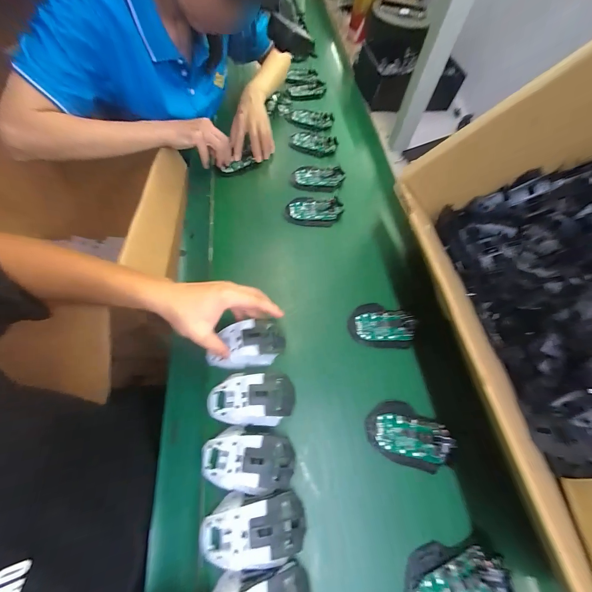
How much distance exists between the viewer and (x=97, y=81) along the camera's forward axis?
1.400 feet

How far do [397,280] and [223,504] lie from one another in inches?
18.94

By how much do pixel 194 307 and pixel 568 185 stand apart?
21.86 inches

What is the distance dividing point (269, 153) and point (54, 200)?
736 millimetres

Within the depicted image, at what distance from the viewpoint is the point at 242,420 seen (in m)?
0.337

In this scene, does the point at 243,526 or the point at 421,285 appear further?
the point at 421,285

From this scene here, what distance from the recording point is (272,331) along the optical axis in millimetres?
394

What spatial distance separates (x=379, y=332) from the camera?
1.357ft

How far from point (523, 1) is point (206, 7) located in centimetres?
60.4

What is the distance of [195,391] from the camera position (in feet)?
1.410

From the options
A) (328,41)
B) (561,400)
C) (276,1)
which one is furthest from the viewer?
(328,41)

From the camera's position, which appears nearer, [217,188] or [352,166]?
[217,188]

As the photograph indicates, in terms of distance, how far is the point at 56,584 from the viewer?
185mm

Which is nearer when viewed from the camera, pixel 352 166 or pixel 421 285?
pixel 421 285

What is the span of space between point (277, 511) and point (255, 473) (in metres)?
0.045

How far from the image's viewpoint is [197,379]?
1.435 ft

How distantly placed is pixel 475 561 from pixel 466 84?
939mm

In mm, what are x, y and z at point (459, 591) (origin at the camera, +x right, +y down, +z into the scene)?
(176, 318, 282)

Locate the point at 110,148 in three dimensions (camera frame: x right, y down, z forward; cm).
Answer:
(-31.7, -25.3, 44.8)

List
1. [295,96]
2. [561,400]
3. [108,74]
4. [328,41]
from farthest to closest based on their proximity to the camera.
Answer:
[328,41], [295,96], [108,74], [561,400]

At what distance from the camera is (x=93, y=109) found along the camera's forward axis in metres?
0.437

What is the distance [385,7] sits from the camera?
2.418ft

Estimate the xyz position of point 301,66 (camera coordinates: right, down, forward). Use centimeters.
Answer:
(1.5, -68.6, 78.2)
